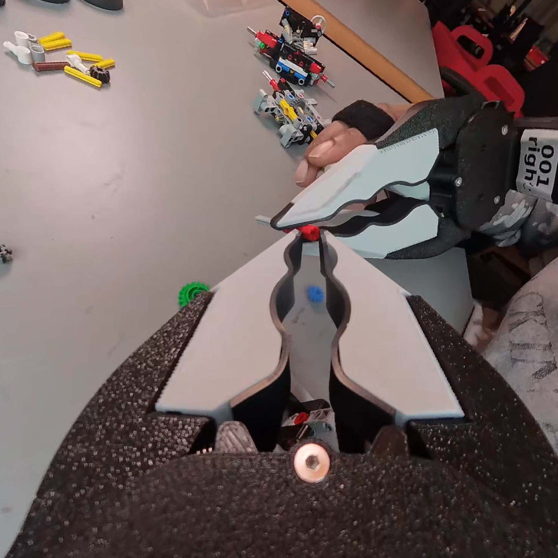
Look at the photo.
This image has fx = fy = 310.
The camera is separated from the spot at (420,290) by 295 mm.
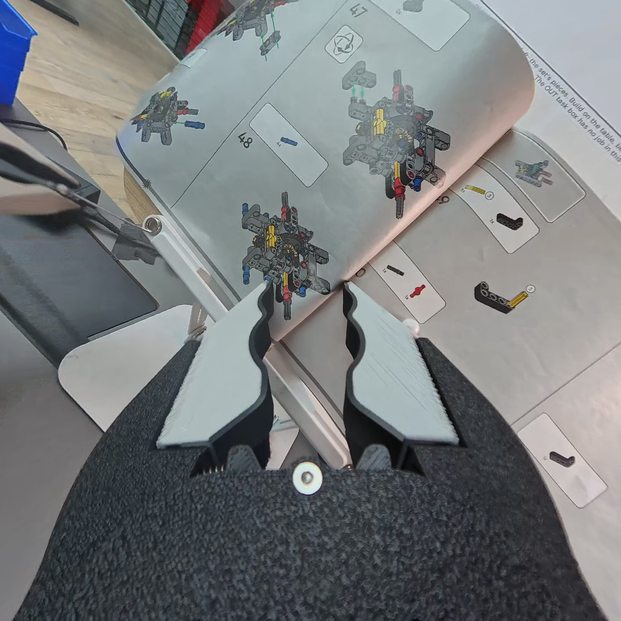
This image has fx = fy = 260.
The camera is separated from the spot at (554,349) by 141 mm.
